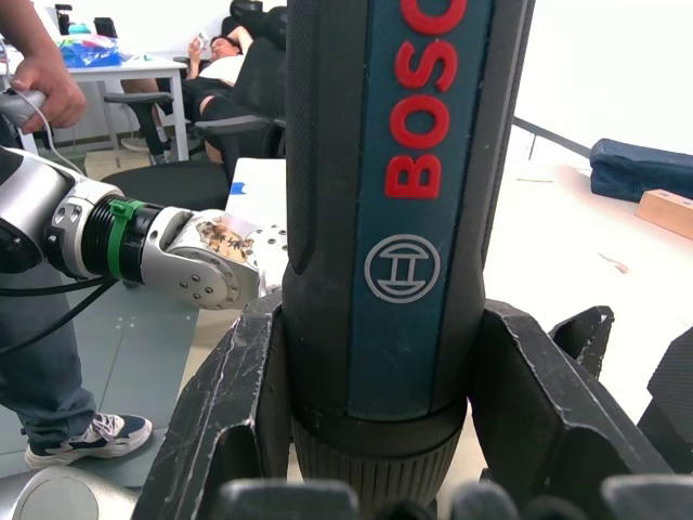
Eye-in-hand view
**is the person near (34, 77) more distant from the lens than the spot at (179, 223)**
Yes.

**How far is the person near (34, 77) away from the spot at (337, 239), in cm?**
63.6 cm.

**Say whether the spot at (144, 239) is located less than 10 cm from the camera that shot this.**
No.

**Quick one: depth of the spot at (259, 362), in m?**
0.064 m.

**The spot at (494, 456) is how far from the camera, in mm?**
75 mm.

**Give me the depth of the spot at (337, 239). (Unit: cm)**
6.4 cm.

